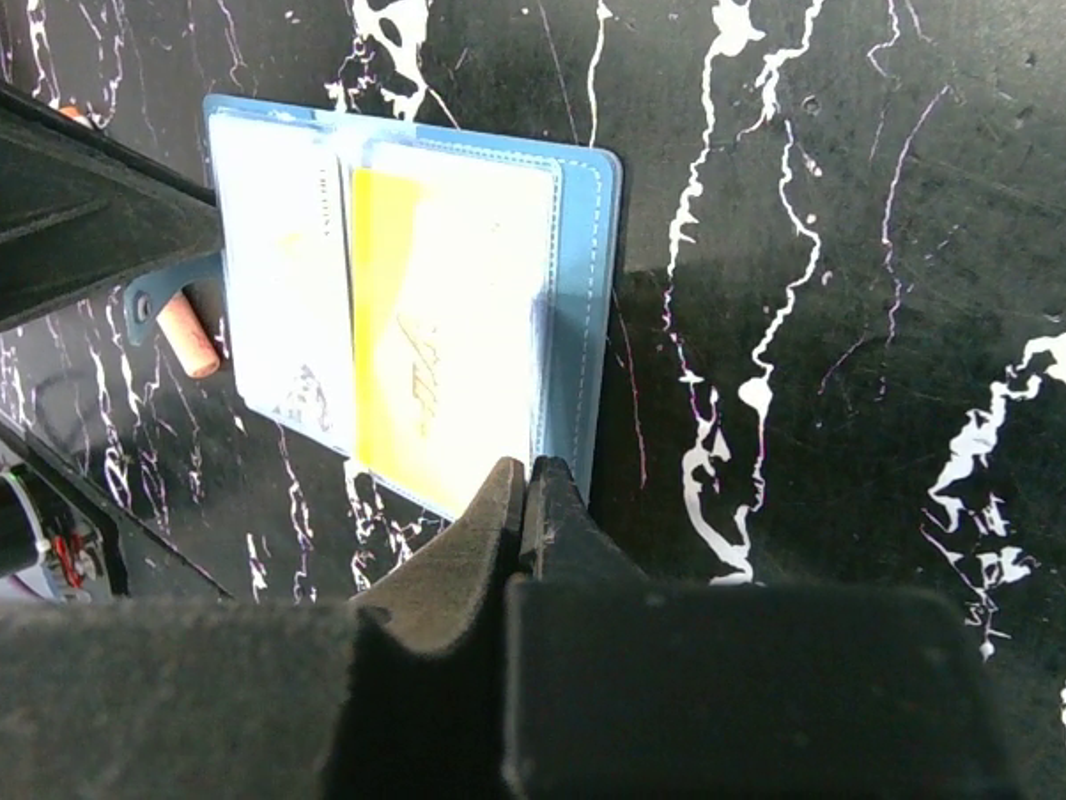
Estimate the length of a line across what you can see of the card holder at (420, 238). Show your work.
Actual size: about 10.1 cm
Edge pixels: (377, 477), (416, 125)
Size in the image = sqrt((416 - 377)^2 + (477 - 125)^2) = 354 px
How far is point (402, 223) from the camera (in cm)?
19.3
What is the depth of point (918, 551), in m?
0.14
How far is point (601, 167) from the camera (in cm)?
16.1
